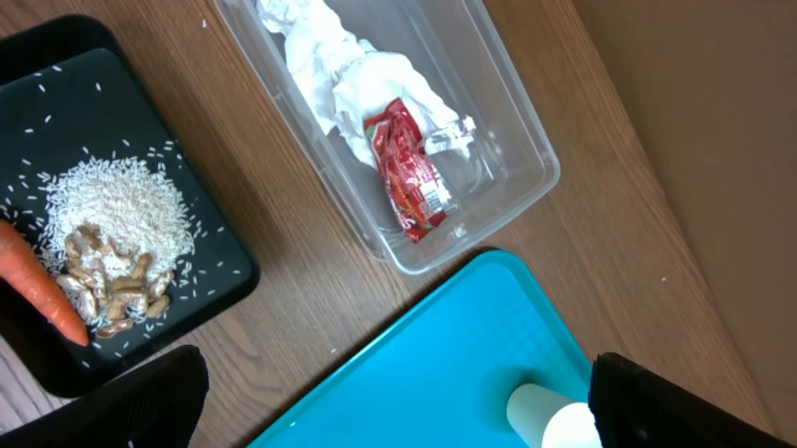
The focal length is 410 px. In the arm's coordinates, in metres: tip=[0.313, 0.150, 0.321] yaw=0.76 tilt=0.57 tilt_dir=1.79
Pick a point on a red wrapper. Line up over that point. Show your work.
Red wrapper: pixel (419, 194)
Where the gripper would land: (296, 265)
Error right in the picture ≈ 0.112 m
Error up in the picture ≈ 0.071 m
Picture right, in the arm's axes = (cos(yaw), sin(yaw)) = (cos(0.76), sin(0.76)) = (0.725, 0.689)
Picture up, in the arm's axes = (-sin(yaw), cos(yaw)) = (-0.689, 0.725)
Move = error right × picture right + error up × picture up = 0.112 × (0.725, 0.689) + 0.071 × (-0.689, 0.725) = (0.032, 0.129) m
Target = tip + move = (0.313, 0.150) + (0.032, 0.129) = (0.345, 0.279) m
Distance to move = √(0.032² + 0.129²) = 0.133 m
Lined up to begin with (within 0.02 m)? 0.133 ≥ 0.02, so no
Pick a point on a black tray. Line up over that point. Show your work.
Black tray: pixel (65, 57)
Where the gripper would land: (296, 265)
Error right in the picture ≈ -0.199 m
Error up in the picture ≈ 0.184 m
Picture right, in the arm's axes = (cos(yaw), sin(yaw)) = (cos(0.76), sin(0.76)) = (0.725, 0.689)
Picture up, in the arm's axes = (-sin(yaw), cos(yaw)) = (-0.689, 0.725)
Move = error right × picture right + error up × picture up = -0.199 × (0.725, 0.689) + 0.184 × (-0.689, 0.725) = (-0.271, -0.004) m
Target = tip + move = (0.313, 0.150) + (-0.271, -0.004) = (0.042, 0.146) m
Distance to move = √((-0.271)² + (-0.004)²) = 0.271 m
Lined up to begin with (within 0.02 m)? 0.271 ≥ 0.02, so no
